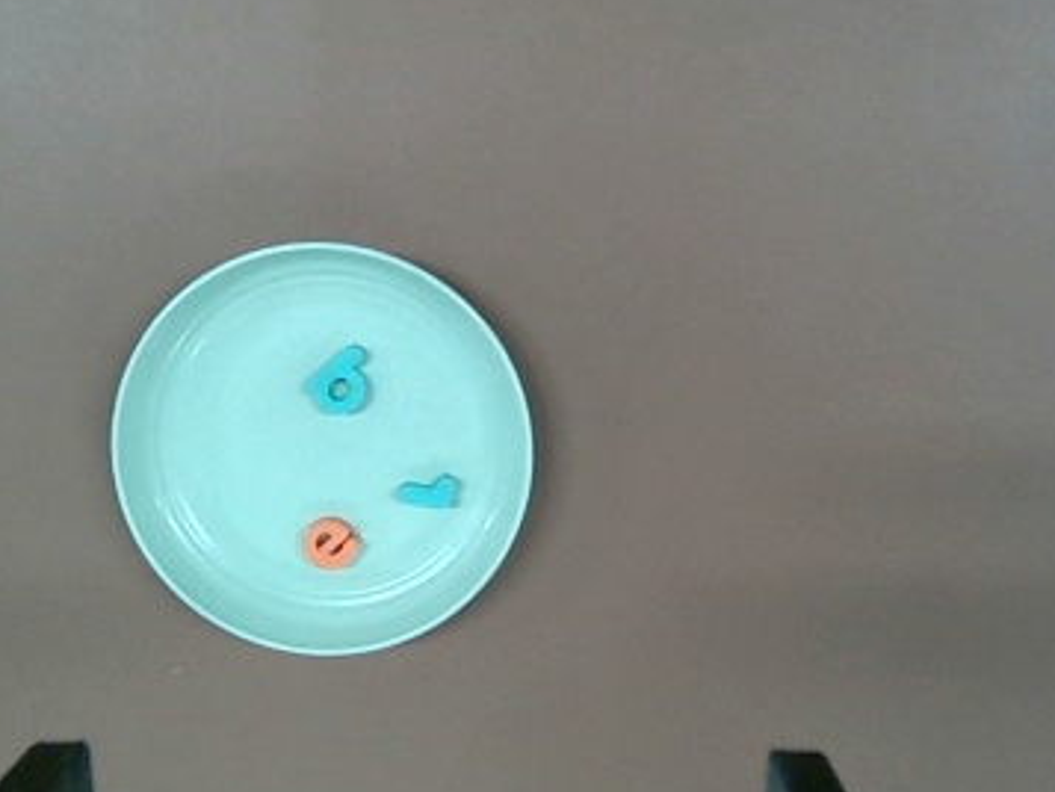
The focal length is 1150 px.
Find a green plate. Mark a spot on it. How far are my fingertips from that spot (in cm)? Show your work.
Where the fingertips would meet: pixel (440, 775), depth ≈ 16.4 cm
Green plate: pixel (249, 441), depth ≈ 55.6 cm
Ahead = object depth - fingertip depth = 55.6 - 16.4 = 39.2 cm
Right of the fingertips ≈ -11.9 cm
Down from the fingertips ≈ -2.0 cm
Straight-line distance = sqrt(ahead^2 + right^2 + down^2) = sqrt(39.2^2 + (-11.9)^2 + (-2.0)^2) = 41.0 cm
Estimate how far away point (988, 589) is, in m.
0.56
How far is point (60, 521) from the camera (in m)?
0.57
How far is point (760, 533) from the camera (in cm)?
56.3
